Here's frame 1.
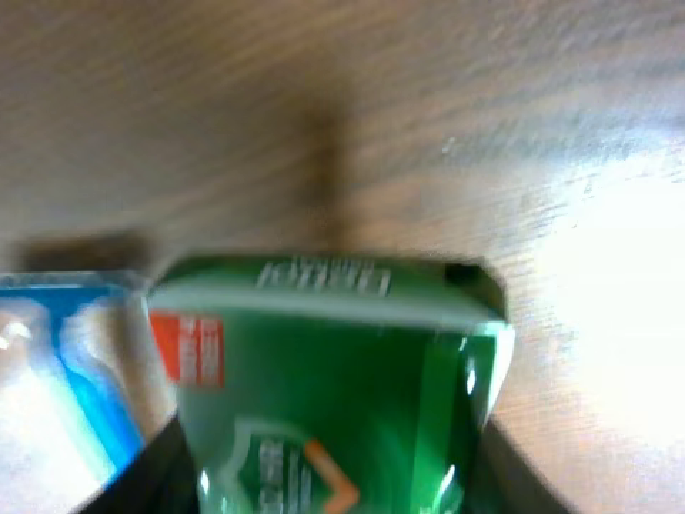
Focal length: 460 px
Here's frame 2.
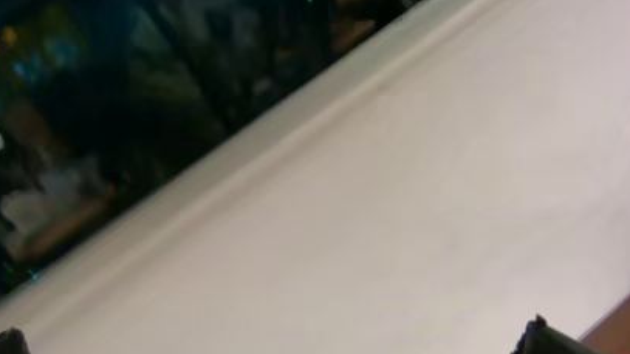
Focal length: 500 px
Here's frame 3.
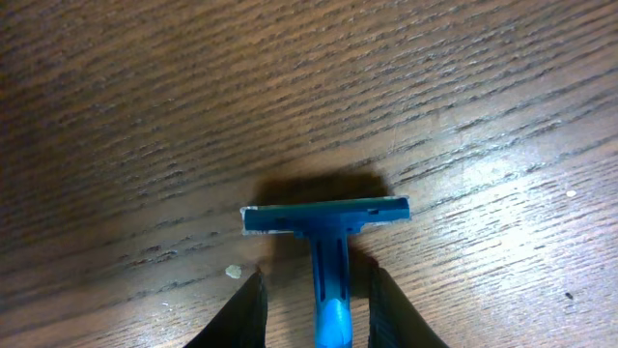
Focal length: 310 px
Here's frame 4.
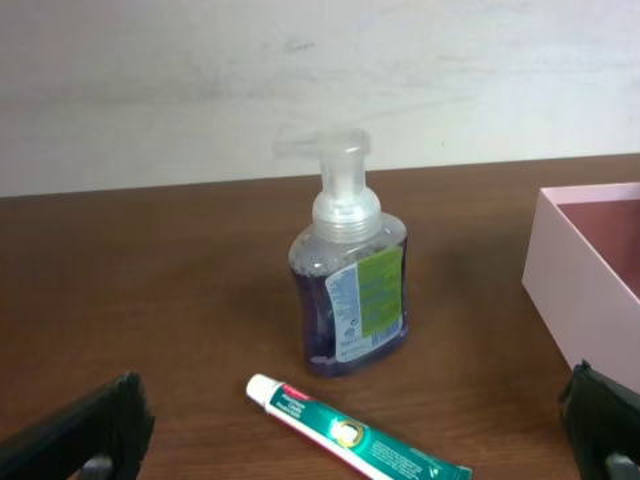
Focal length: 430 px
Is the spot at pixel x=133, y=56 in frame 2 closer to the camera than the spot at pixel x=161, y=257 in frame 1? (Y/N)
N.
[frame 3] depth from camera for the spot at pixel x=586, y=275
Approx. 100 millimetres.
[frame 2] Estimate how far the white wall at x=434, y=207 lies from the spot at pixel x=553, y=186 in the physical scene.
Approx. 137 millimetres.
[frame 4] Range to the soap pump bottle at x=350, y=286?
Approx. 263 millimetres.
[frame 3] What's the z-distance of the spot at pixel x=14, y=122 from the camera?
Approx. 77 millimetres.
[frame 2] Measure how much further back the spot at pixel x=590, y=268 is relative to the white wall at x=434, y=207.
Approx. 92 millimetres.
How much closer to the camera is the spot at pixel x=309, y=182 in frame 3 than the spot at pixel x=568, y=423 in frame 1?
55 millimetres.
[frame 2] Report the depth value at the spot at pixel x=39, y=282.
Approx. 372 millimetres.
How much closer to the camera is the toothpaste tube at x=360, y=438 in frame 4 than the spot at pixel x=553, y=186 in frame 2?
261 millimetres.
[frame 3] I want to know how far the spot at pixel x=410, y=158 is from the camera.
Approx. 83 millimetres.
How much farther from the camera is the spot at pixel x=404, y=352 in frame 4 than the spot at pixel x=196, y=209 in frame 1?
210 millimetres.
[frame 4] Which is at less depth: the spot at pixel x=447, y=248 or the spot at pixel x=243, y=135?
The spot at pixel x=447, y=248.
